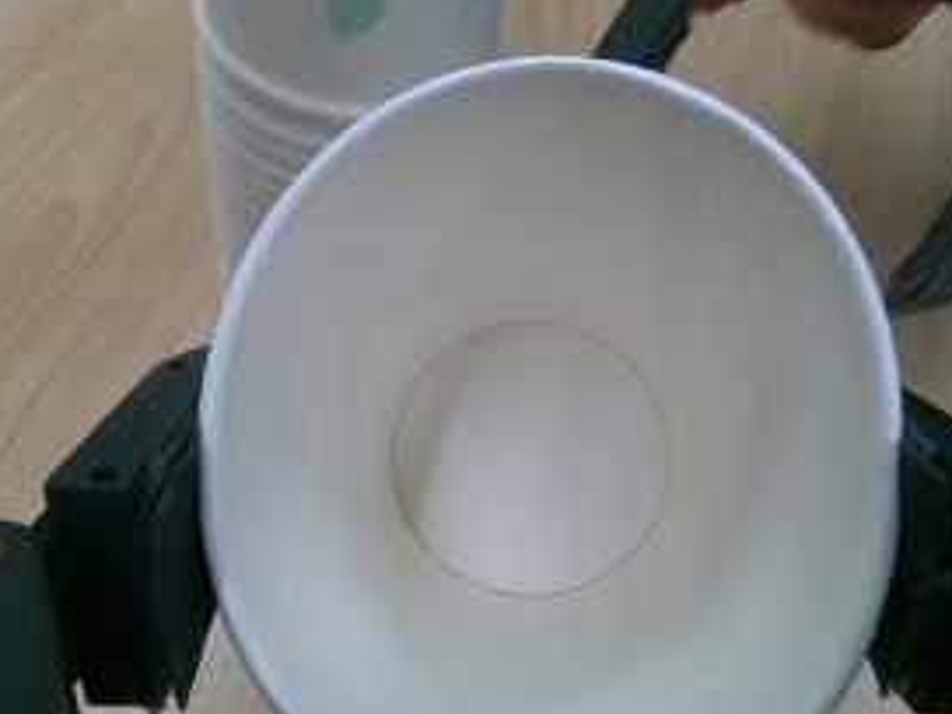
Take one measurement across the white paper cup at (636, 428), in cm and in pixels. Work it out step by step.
Actual span ≈ 7.2 cm
Opposite edges: (204, 428), (897, 428)
Span in the image = 897 - 204 = 693 px
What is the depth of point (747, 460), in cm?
9.6
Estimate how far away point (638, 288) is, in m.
0.106
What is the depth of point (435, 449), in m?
0.127
